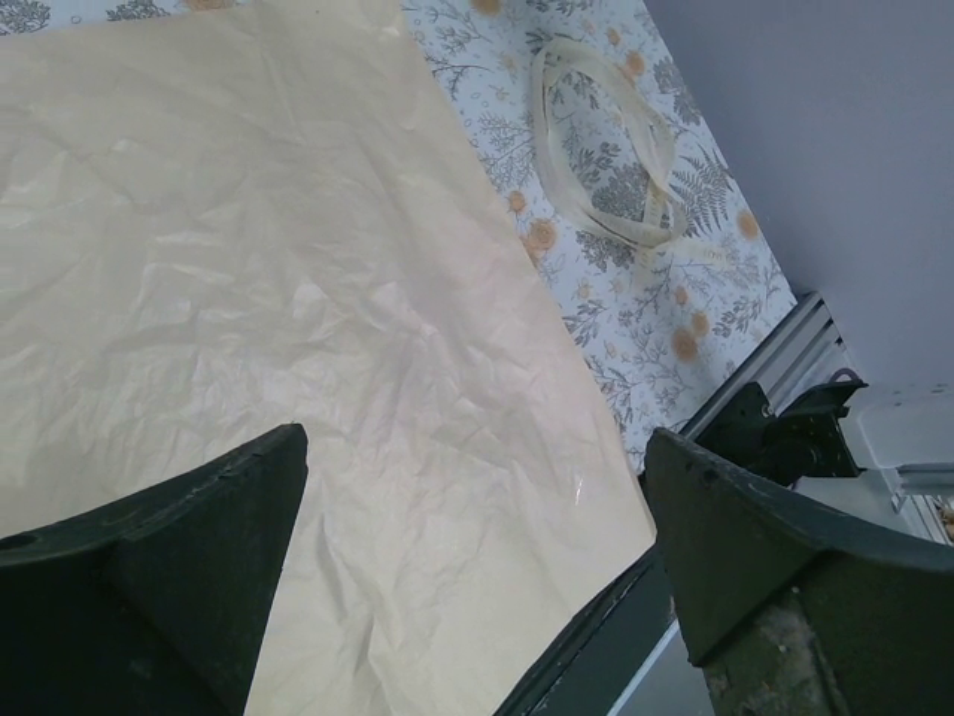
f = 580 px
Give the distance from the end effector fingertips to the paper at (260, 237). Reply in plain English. The distance separating the paper at (260, 237) from the fingertips is 31.8 cm.
